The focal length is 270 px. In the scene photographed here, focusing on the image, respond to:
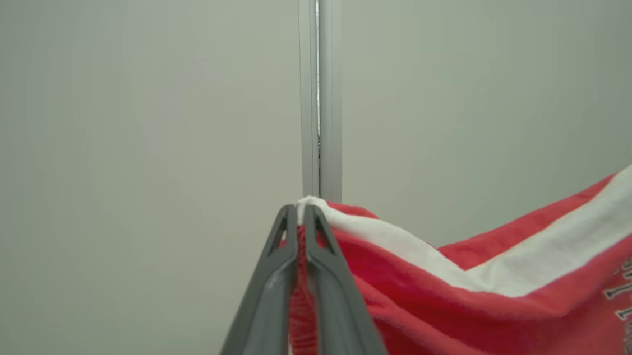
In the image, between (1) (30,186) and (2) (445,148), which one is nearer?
(1) (30,186)

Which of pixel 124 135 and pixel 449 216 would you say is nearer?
pixel 124 135

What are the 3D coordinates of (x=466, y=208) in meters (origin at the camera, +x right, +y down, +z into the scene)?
(0.310, 0.065, 0.571)

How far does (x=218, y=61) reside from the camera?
1.340 ft

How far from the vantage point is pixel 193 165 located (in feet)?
1.331

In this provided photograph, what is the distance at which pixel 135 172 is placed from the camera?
37.8 centimetres

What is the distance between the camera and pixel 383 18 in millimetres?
480

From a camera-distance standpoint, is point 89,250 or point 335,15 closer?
point 89,250

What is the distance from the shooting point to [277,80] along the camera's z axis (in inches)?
17.42

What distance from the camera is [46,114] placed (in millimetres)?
334

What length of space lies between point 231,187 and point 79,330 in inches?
11.73

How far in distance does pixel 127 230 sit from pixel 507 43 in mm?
741

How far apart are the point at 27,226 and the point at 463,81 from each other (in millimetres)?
725

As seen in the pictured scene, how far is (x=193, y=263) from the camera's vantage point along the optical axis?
41.3cm

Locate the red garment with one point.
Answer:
[452,321]

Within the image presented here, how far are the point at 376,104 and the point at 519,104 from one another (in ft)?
1.043

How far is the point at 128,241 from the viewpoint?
378mm

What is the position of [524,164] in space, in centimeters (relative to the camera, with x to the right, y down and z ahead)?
(44.7, -2.7, 59.5)
